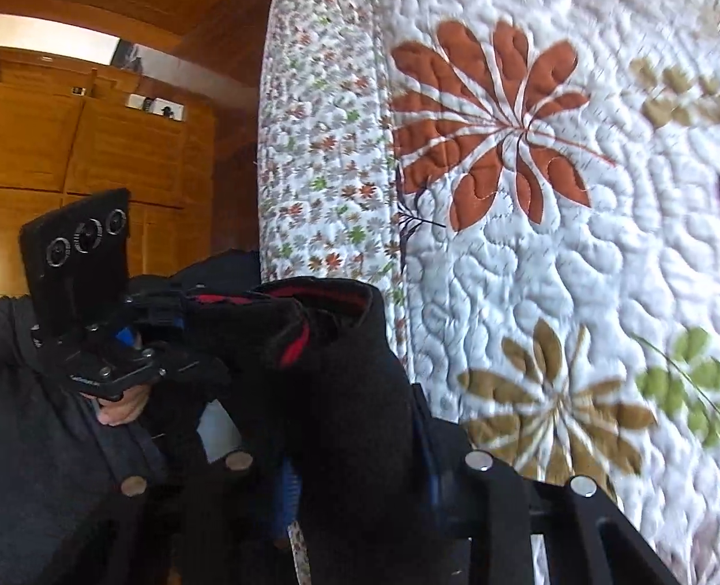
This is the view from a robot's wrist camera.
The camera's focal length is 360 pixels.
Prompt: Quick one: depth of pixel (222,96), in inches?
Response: Depth: 53.8 in.

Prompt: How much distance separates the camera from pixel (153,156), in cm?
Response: I'd estimate 116.4 cm.

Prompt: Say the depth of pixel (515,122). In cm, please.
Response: It's about 20.7 cm away.

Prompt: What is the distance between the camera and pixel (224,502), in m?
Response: Looks like 0.063 m.

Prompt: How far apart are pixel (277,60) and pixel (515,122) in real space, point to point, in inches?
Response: Best guess: 11.7 in.

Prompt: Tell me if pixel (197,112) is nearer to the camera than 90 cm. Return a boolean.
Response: false

